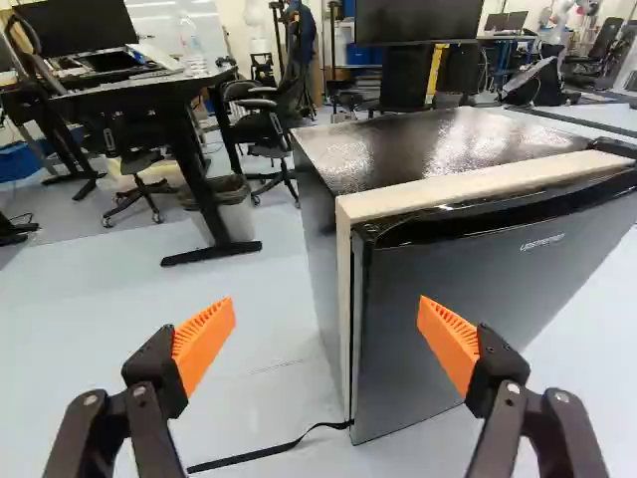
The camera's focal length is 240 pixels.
what depth is the surface at <444, 362> at
[inches] No need to be exact. Format: JSON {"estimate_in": 6}
How far away from the viewer does the surface at <515, 135> sit? [inches] No need to be exact. Format: JSON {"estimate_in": 16}
depth from camera for the surface at <504, 247>
[inches] No need to be exact. Format: JSON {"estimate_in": 11}
For the surface at <429, 28> and the surface at <354, 196>, how much farther from the camera is the first? [inches] No need to be exact. Format: JSON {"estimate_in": 96}
Between the surface at <504, 247> and the surface at <354, 196>, how far is it? [inches] No need to be exact. Format: JSON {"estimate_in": 7}
Depth check: which is nearer the camera, the surface at <161, 173> or the surface at <579, 121>? Format: JSON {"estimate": "surface at <161, 173>"}
